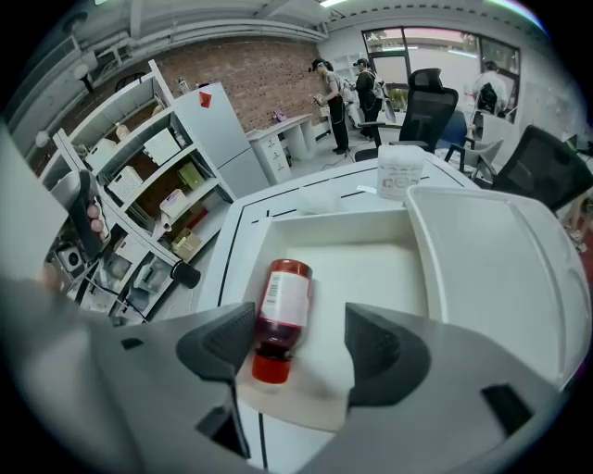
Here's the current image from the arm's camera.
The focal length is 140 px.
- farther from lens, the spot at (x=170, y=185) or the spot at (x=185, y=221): spot at (x=185, y=221)
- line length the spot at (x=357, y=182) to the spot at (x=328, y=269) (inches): 8.2
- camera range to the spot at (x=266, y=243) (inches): 5.8
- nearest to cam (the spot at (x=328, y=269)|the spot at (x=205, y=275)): spot at (x=328, y=269)
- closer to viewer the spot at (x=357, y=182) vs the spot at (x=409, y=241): spot at (x=409, y=241)
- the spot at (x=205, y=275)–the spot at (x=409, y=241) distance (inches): 67.5
